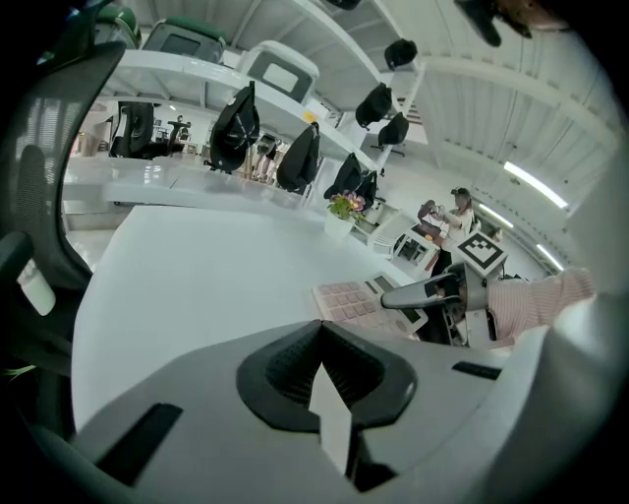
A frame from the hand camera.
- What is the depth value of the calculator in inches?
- 8.5 inches.
